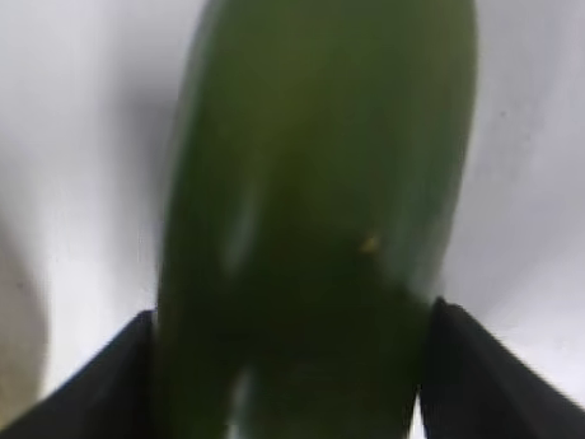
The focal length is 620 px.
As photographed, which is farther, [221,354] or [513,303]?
[513,303]

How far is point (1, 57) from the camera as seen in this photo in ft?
0.384

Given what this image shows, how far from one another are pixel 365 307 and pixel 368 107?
0.030m

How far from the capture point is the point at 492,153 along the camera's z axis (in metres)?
0.115

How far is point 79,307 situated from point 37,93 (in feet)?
0.152

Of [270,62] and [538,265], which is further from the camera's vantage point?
[538,265]

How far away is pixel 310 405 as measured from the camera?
97 millimetres

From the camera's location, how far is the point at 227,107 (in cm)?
9.0

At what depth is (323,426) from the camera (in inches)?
3.89

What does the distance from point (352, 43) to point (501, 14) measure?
0.034m

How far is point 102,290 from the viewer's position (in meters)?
0.134

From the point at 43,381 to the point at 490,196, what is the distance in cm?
10.7

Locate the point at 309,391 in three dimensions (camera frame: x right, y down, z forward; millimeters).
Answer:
(3, 27, 96)

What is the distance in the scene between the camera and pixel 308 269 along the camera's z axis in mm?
91

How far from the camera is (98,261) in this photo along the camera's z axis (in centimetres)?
13.2

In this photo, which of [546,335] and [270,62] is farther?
[546,335]

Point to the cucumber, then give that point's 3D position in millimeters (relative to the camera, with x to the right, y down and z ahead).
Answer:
(313, 229), at (3, 1, 90)

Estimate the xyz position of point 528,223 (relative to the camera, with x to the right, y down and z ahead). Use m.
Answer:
(0.045, 0.001, 0.119)
